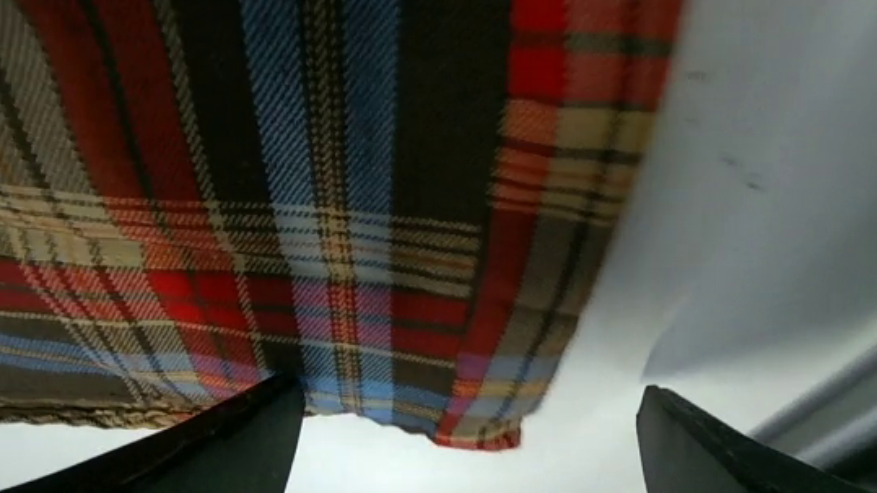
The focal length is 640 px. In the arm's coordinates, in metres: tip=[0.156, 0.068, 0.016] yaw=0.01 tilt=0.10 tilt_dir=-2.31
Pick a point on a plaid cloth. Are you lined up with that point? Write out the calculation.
Plaid cloth: pixel (335, 157)
Spot straight below the gripper: (468, 384)
Offset right in the image ≈ -0.018 m
Offset up in the image ≈ 0.066 m
Image right, in the arm's axes = (cos(yaw), sin(yaw)) = (cos(0.01), sin(0.01)) = (1.000, 0.010)
Image up, in the arm's axes = (-sin(yaw), cos(yaw)) = (-0.010, 1.000)
Move = offset right × image right + offset up × image up = -0.018 × (1.000, 0.010) + 0.066 × (-0.010, 1.000) = (-0.019, 0.066) m
Target = tip + move = (0.156, 0.068) + (-0.019, 0.066) = (0.137, 0.134) m
Distance to move = √((-0.019)² + 0.066²) = 0.069 m
Lined up (within 0.02 m)? 0.069 ≥ 0.02, so no
